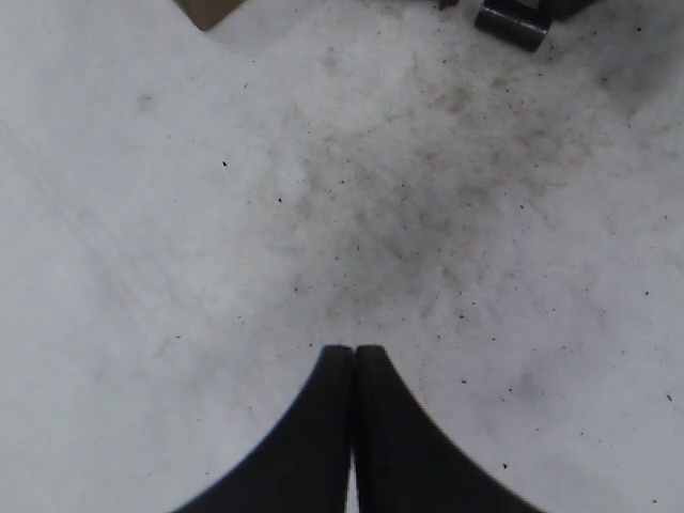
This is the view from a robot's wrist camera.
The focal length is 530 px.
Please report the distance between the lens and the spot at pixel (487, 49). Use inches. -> It's about 10.5 in away.
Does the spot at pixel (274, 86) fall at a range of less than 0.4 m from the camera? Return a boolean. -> True
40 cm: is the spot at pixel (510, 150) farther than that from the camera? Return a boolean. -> False
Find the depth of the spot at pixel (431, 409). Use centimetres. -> 24.1 cm, roughly.
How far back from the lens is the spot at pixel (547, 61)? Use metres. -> Estimated at 0.264 m.
